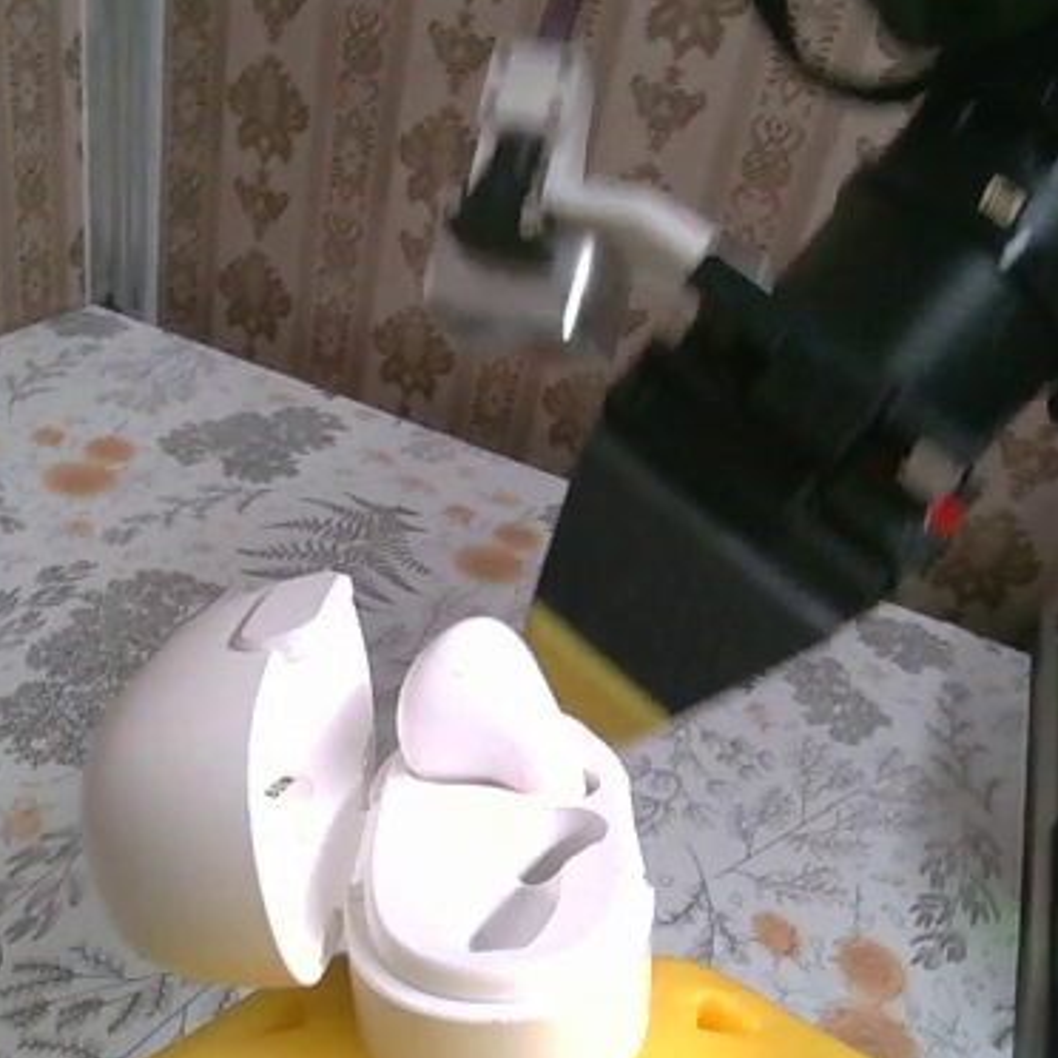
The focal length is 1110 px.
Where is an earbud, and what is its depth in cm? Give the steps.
Location: (479, 720)
Endpoints: (403, 690), (560, 715)
Span in the image = sqrt((560 - 403)**2 + (715 - 690)**2) = 159 px
Physical span ~ 1.3 cm
Distance = focal length * physical span / span in the image = 1110 * 1.3 / 159 = 9.1 cm
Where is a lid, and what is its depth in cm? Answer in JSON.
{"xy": [226, 777], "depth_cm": 6.4}
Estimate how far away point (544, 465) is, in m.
0.821
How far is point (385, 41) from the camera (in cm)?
72.5
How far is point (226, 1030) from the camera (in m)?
0.075
